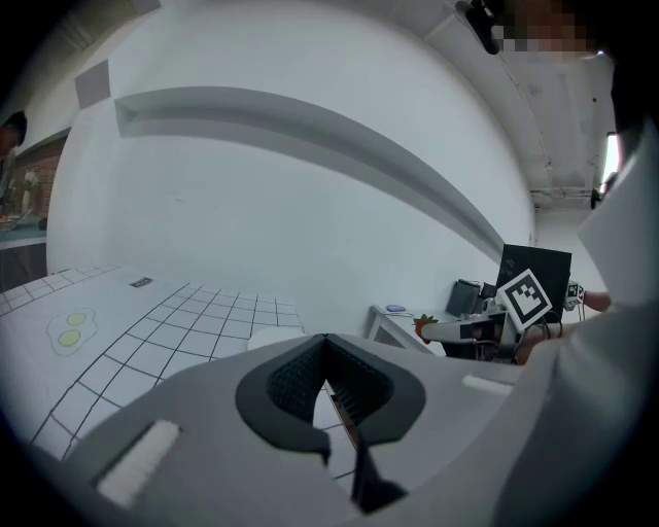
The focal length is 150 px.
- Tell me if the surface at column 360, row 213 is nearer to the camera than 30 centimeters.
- No.
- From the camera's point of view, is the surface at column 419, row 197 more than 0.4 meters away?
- Yes.
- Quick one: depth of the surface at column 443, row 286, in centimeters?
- Approximately 93.1 centimeters.
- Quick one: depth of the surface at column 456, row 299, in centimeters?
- Roughly 92.7 centimeters from the viewpoint.
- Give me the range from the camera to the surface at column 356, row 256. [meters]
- 0.694 meters, roughly.
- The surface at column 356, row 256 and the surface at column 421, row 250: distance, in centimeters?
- Straight line: 42.2 centimeters.
